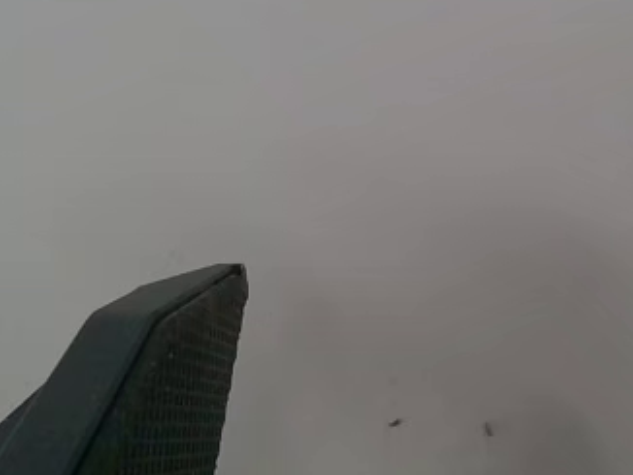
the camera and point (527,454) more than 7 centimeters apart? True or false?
True
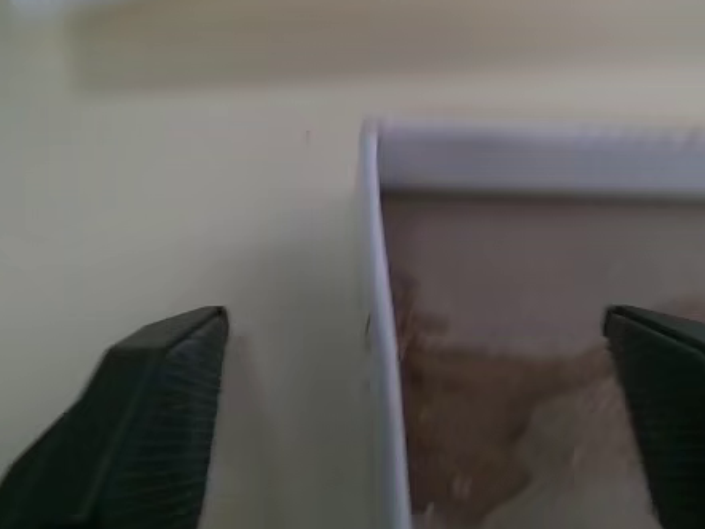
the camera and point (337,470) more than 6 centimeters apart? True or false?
True
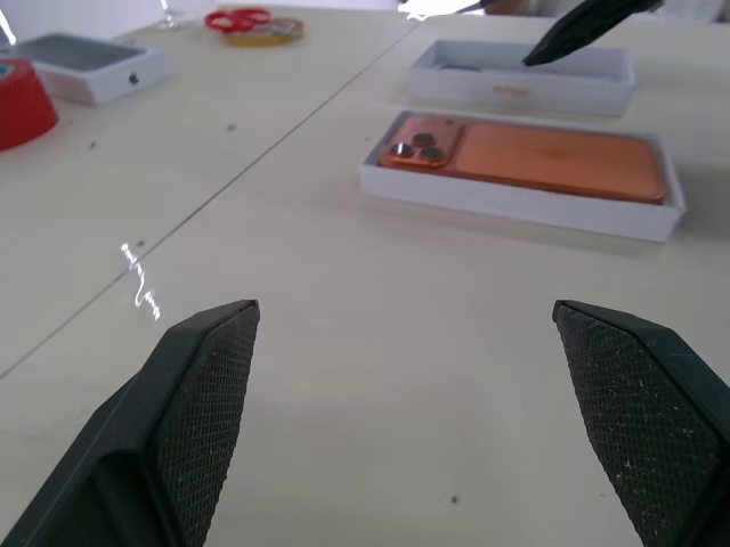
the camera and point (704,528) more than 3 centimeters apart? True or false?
True
